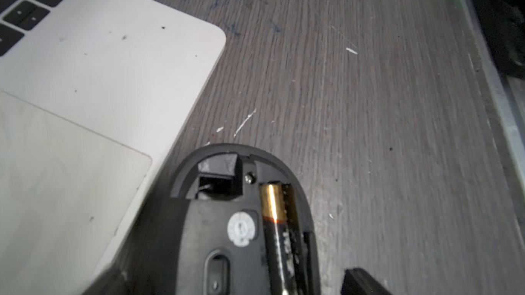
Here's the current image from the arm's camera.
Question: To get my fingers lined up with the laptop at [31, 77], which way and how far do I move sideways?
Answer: From here, 9.7 cm to the left.

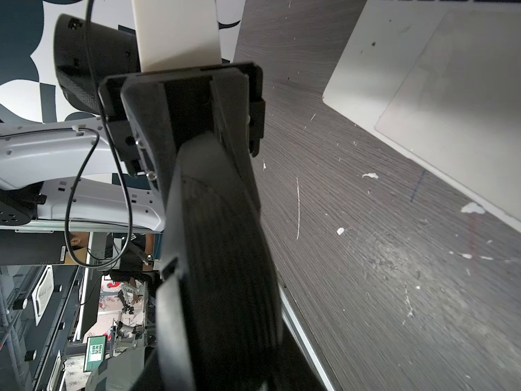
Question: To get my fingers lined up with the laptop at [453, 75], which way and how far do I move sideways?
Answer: From here, 15.0 cm to the right.

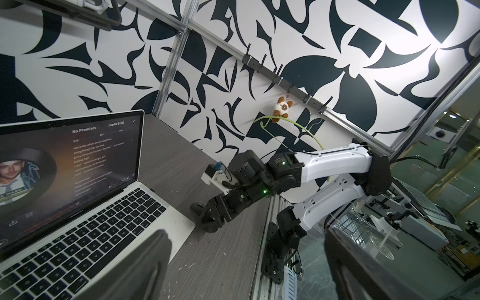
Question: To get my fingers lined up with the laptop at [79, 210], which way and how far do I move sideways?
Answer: From here, 35.4 cm to the left.

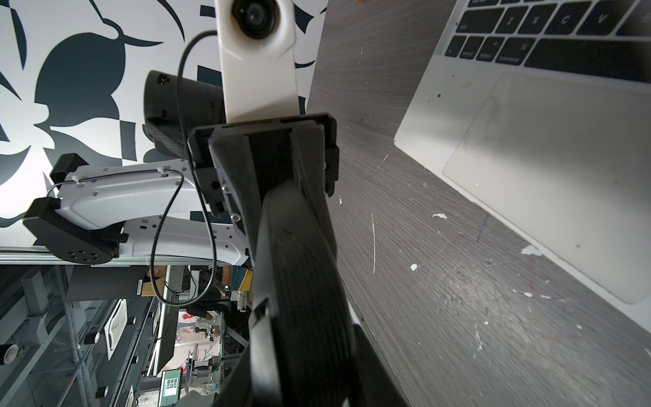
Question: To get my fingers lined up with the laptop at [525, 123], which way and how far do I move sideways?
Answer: From here, 15.2 cm to the right.

